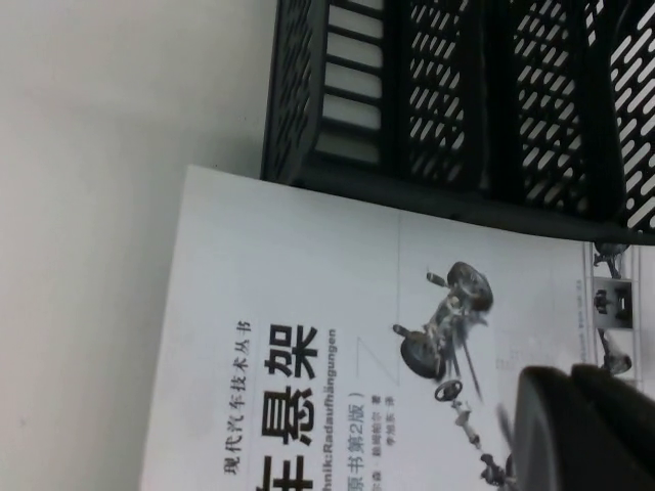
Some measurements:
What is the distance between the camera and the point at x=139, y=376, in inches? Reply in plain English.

Looks like 13.1 in.

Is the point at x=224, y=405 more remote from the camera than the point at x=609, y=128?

no

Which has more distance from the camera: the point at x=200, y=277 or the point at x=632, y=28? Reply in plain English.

The point at x=632, y=28 is deeper.

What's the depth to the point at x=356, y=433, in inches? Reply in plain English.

Depth: 11.1 in.

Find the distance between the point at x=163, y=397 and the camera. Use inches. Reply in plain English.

Roughly 10.1 in from the viewpoint.

